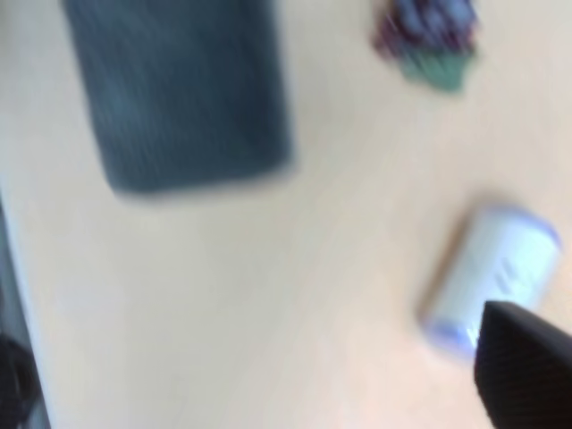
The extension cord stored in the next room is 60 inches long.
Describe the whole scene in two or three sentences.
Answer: A blurry view looks down on a pale tan surface with a few separate things on it. A dark, flat, roughly rectangular item is at the upper left, a small reddish-purple and green item is at the top right, and a whitish cylinder lies at the lower right. Dark shapes also show at the lower corners.
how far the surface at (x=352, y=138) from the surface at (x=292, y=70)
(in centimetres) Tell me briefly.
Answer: Around 6.7 centimeters.
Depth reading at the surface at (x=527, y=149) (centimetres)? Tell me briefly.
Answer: 42.4 centimeters from the camera.
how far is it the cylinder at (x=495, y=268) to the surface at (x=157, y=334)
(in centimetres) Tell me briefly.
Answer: Somewhere around 24.3 centimeters.
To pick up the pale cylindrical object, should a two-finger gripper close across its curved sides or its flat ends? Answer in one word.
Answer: Sides
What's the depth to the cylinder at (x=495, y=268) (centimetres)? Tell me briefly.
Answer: I'd say 39.5 centimeters.
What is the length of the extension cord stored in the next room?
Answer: The extension cord is 60 inches long.
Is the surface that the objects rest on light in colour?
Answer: Yes, it's pale tan.
